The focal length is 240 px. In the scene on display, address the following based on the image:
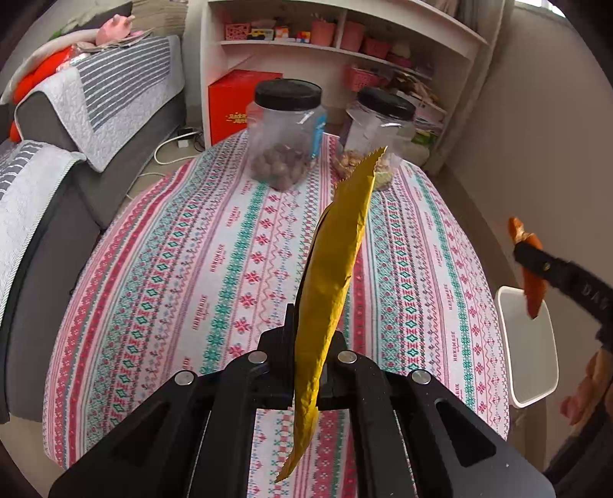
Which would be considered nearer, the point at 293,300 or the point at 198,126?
the point at 293,300

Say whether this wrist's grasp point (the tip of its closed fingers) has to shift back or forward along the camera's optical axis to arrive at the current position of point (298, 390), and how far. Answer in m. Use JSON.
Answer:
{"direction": "back", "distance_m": 0.059}

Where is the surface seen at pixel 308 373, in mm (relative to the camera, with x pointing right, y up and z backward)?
(2, -40, -71)

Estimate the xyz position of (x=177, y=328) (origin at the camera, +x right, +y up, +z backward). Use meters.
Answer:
(-0.134, -0.081, -0.220)

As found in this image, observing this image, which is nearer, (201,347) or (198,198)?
(201,347)

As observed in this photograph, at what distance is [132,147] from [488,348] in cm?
104.4

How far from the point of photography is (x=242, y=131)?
46.5 centimetres

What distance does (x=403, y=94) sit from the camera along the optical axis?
701mm

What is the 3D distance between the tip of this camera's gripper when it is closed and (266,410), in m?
0.133

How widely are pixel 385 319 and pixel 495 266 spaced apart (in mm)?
752

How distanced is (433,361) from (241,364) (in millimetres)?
258

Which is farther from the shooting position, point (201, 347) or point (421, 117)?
point (421, 117)

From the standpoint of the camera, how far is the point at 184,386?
6.0 cm

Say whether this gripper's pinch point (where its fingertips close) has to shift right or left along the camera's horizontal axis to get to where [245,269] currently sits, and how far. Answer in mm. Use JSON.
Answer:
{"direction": "left", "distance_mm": 66}

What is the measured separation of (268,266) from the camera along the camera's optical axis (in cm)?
28.3

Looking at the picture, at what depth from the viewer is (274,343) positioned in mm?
90

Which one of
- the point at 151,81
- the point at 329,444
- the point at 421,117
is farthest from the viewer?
the point at 421,117

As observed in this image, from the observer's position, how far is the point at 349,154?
1.202 feet

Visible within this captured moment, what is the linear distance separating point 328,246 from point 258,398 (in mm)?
56

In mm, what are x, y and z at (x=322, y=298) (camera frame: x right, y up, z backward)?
(7, -14, -74)

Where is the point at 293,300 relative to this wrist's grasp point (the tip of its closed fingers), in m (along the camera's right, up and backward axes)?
(-0.009, -0.017, -0.130)

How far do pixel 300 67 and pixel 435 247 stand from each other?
109.6 centimetres

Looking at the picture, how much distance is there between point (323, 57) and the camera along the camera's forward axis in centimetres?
85.6

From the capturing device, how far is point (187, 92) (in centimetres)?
87.9

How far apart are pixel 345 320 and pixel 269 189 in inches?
9.35

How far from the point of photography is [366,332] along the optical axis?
249 millimetres

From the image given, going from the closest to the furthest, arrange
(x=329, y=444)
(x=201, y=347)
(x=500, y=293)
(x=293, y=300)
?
(x=329, y=444) < (x=201, y=347) < (x=293, y=300) < (x=500, y=293)
